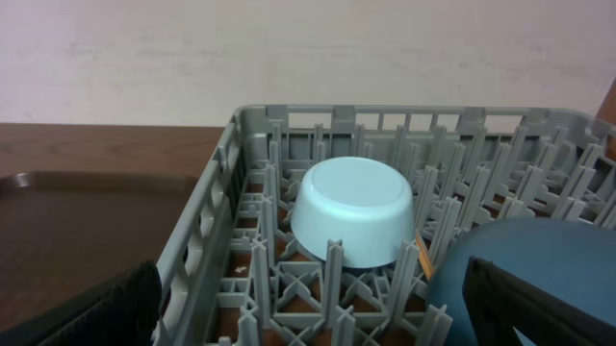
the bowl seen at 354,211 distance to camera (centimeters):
24
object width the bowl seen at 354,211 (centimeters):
10
